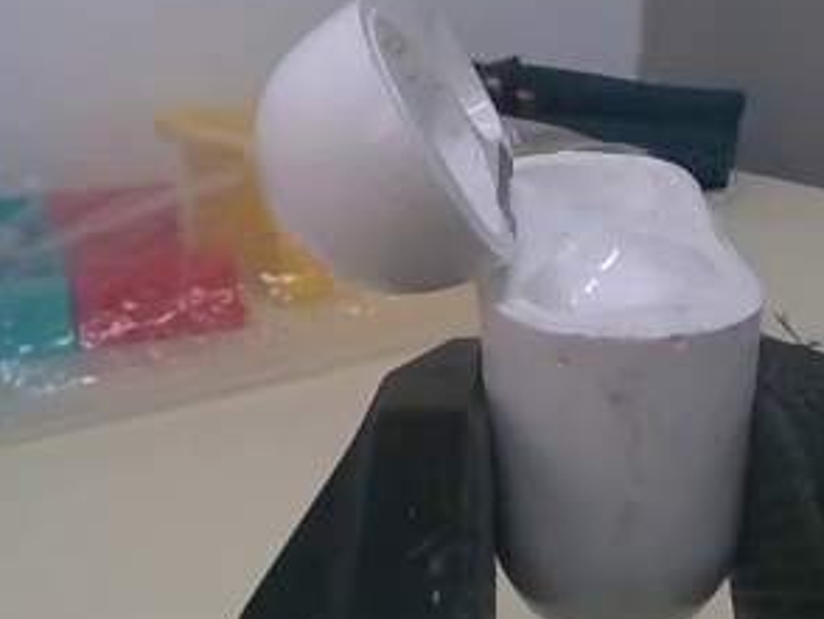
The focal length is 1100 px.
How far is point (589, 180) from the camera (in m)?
0.090
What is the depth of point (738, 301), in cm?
7.8
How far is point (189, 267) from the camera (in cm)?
49.3
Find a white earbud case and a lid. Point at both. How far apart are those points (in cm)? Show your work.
White earbud case: pixel (612, 418), depth: about 7.4 cm
Lid: pixel (365, 147), depth: about 7.2 cm
Difference in the image plane: about 2.5 cm
Depth difference = 7.4 - 7.2 = 0.2 cm
Straight-line distance = sqrt(difference in the image plane^2 + depth difference^2) = sqrt(2.5^2 + 0.2^2) = 2.5 cm
